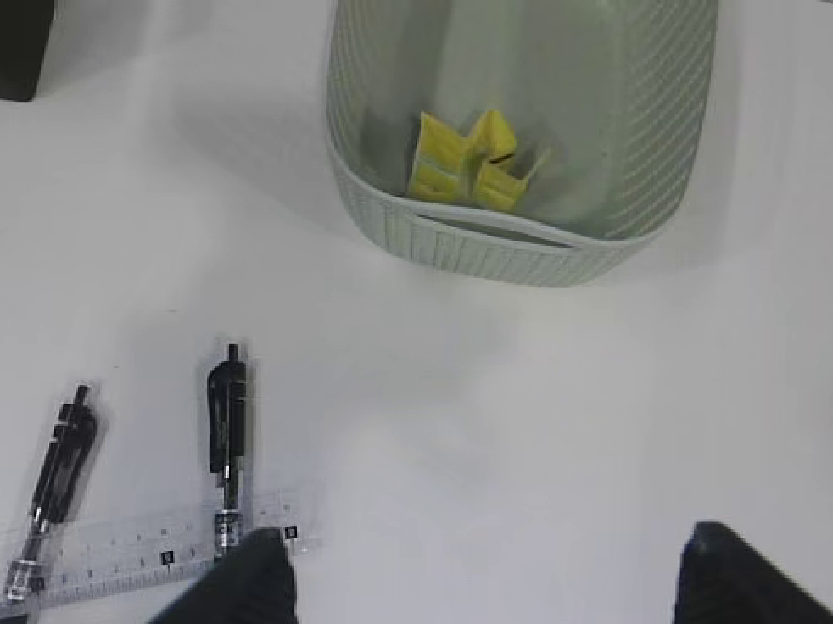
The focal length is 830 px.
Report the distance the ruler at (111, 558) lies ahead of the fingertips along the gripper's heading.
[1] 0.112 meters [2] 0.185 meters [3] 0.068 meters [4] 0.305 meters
[2] 0.185 meters
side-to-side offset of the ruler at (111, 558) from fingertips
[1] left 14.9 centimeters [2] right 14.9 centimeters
[1] left 14.9 centimeters
